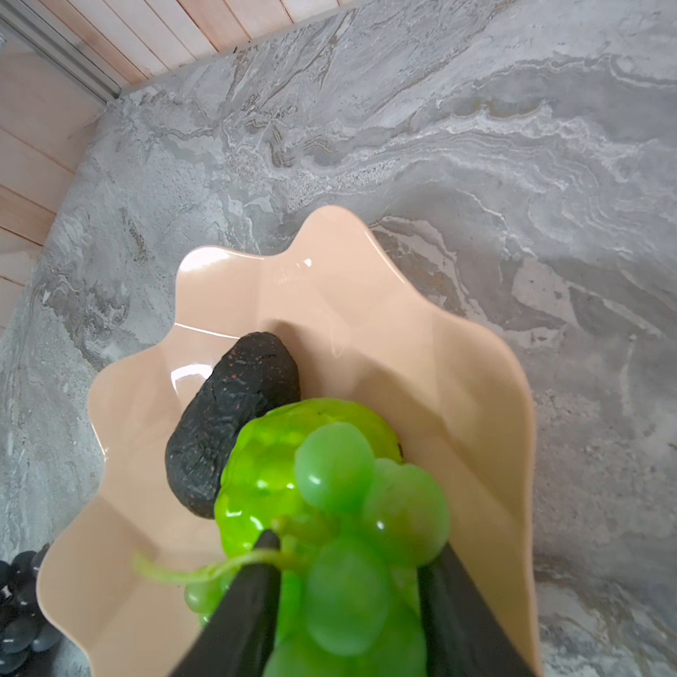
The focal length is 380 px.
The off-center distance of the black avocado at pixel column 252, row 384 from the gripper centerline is 4 centimeters left.
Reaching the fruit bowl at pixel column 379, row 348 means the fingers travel 2 centimeters right, 1 centimeter up and 9 centimeters forward.
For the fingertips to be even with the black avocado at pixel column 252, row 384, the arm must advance 9 centimeters.
